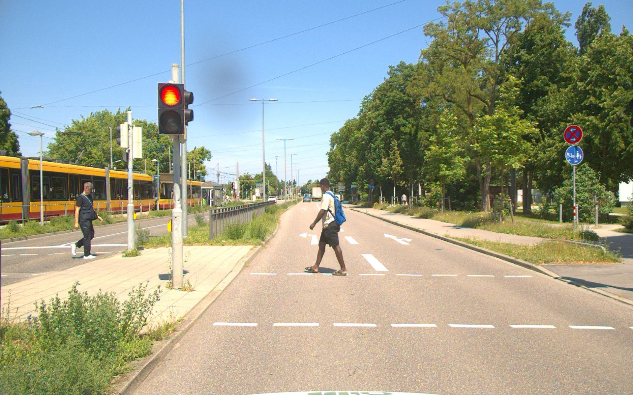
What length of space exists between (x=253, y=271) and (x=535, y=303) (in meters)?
5.32

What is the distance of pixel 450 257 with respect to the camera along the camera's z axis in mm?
13106

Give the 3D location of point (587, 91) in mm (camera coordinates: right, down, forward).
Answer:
(15547, -5737, 31125)

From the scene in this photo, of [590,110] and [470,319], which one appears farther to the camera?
[590,110]

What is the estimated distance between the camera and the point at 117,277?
9196 mm

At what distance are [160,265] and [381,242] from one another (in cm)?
845

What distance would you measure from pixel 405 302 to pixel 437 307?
1.56ft

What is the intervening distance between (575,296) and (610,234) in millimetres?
11145

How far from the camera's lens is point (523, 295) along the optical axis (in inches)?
324

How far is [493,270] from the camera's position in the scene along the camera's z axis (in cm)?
1097

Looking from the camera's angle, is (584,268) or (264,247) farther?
(264,247)

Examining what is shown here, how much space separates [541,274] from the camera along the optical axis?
10525mm

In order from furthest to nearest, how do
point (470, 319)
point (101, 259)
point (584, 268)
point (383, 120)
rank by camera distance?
point (383, 120) > point (101, 259) > point (584, 268) > point (470, 319)

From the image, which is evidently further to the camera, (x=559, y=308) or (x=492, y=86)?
(x=492, y=86)

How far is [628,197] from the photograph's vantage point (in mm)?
19316

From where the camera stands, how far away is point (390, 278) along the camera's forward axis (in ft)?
31.9

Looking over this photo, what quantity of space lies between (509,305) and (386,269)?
146 inches

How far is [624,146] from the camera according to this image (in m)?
31.2

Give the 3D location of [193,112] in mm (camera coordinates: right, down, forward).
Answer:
(-2048, -1254, 8514)

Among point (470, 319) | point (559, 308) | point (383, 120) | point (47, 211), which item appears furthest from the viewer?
point (383, 120)

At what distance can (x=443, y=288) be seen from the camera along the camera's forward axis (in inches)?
346

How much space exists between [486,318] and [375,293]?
2031 mm

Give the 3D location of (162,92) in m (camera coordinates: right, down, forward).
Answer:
(-2.35, -1.43, 7.85)
